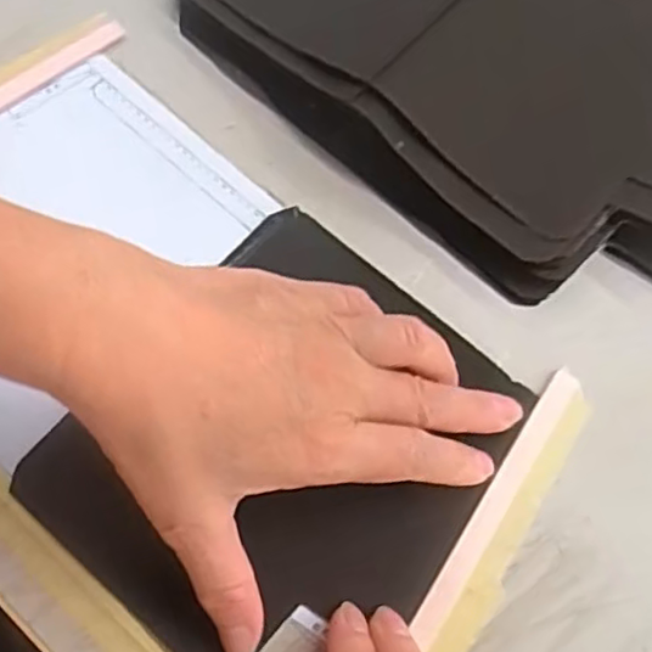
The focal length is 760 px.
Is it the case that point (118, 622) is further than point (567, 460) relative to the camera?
No

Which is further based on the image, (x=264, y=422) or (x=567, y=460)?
(x=567, y=460)

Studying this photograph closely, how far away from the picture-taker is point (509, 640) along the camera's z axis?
0.296 meters

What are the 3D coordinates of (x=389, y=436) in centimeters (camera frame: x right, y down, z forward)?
(2.1, 4.0, 27.6)

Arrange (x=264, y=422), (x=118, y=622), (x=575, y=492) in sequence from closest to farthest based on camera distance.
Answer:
(x=264, y=422) → (x=118, y=622) → (x=575, y=492)

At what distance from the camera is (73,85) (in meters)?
0.347

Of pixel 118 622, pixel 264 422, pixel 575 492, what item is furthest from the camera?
pixel 575 492

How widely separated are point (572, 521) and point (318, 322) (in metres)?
0.134

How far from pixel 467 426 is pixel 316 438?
3.15 inches

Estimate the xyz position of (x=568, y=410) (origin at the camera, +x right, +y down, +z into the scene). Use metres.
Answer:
(0.097, 0.036, 0.333)

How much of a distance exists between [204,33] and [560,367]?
22.0cm

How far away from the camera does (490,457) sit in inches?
12.39

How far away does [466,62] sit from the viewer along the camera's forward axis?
0.354 meters

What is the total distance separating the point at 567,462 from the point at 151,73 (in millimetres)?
253

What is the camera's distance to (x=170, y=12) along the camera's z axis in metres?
0.371

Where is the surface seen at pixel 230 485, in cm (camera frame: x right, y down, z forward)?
(-3.2, 5.3, 24.5)

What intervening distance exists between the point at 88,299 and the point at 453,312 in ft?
0.582

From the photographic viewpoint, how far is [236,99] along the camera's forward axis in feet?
1.196

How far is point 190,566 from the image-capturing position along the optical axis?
0.251 m

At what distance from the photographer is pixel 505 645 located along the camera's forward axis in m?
0.296

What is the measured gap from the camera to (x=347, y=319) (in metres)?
0.280

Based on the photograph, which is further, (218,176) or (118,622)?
(218,176)

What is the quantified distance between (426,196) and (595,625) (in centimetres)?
18.5
